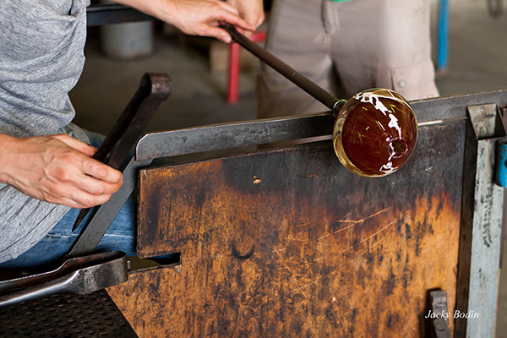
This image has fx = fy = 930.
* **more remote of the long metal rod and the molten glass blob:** long metal rod
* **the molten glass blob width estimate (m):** 0.12
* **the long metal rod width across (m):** 0.02
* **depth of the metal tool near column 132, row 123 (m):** 1.21
